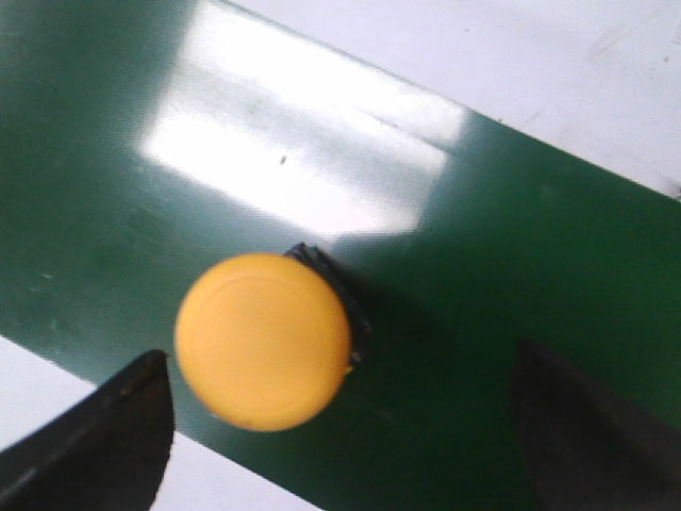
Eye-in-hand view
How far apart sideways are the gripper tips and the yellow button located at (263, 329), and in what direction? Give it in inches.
Roughly 0.7 inches left for the yellow button located at (263, 329).
